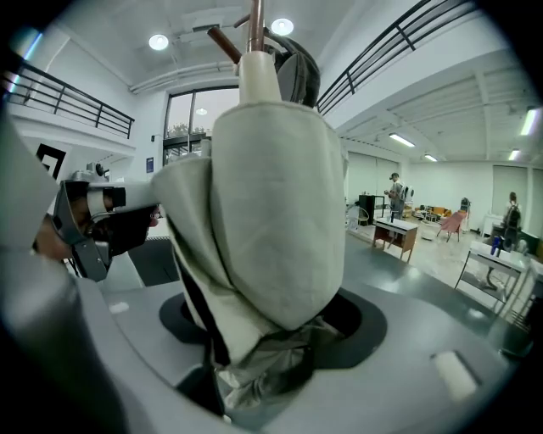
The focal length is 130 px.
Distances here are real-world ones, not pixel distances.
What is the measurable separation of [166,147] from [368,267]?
555.4 cm

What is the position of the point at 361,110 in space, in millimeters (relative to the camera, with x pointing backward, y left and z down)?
(-1599, -1564, -1796)

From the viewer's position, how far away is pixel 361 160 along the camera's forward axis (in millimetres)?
3478

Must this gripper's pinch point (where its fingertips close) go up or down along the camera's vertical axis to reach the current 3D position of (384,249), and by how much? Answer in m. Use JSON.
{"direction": "down", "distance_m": 0.589}

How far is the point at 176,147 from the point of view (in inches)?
121.52

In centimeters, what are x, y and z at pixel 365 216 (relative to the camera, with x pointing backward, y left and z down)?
(-310.5, -258.0, 8.7)

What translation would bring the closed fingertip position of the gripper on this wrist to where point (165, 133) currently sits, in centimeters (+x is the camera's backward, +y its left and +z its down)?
(-287.2, 336.4, -259.6)

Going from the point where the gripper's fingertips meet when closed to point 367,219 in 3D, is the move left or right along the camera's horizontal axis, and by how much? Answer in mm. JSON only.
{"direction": "right", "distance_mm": 2605}

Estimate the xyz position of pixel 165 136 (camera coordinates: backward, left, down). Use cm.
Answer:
(-299.3, 335.7, -245.2)

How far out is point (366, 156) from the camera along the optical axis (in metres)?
3.465

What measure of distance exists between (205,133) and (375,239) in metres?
4.766

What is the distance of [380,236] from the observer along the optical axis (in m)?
1.755

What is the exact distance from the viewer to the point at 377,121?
1967 millimetres

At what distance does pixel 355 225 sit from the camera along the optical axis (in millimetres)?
3165

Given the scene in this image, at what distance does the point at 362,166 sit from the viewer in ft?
11.503

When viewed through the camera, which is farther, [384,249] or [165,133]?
[165,133]

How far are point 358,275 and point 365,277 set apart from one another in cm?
8.6

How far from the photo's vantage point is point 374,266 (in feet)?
4.538

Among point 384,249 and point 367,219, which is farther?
point 367,219

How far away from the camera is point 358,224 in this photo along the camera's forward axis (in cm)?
321.4

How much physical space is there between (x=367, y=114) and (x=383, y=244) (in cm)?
239.1

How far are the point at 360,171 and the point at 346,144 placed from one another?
96.0cm

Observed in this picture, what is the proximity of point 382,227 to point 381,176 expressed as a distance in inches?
123.91
